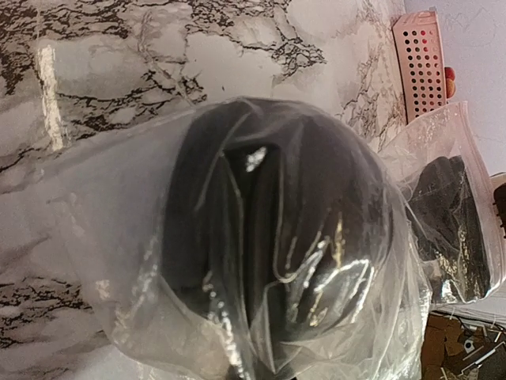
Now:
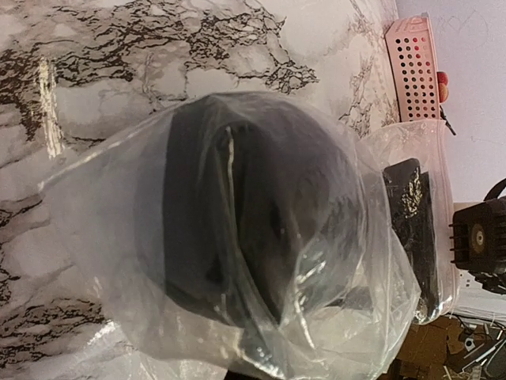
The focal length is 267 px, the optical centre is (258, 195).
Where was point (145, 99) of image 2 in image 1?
[140, 58]
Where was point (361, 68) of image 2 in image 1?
[369, 56]
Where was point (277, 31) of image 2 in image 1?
[285, 6]
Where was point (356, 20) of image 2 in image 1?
[365, 8]
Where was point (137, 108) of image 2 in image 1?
[131, 67]
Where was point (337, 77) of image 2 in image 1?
[345, 62]
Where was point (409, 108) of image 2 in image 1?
[416, 102]
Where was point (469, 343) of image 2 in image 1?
[468, 345]
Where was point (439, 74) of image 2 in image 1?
[446, 69]
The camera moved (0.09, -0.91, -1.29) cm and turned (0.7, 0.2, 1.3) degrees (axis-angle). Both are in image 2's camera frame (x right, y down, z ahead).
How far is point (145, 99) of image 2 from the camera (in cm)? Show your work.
Same point in image 1: (140, 58)
Lens distortion: too large to triangulate
Depth: about 9.3 cm
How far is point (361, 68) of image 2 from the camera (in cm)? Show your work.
Same point in image 1: (369, 56)
Lens distortion: too large to triangulate
Depth: about 27.7 cm
